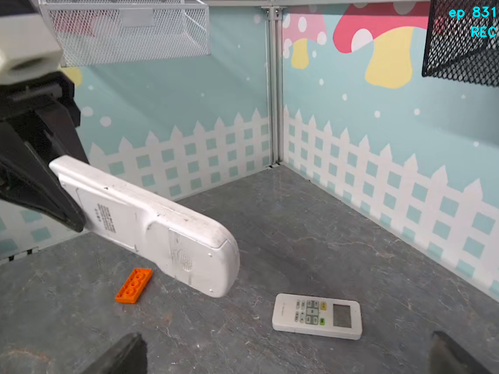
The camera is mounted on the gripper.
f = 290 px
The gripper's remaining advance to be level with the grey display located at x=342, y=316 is 25 cm.
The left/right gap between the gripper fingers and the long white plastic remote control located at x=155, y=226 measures 8 cm to the left.
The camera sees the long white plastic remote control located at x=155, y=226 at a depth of 18 cm.
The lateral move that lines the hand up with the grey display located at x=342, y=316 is 9 cm to the right.
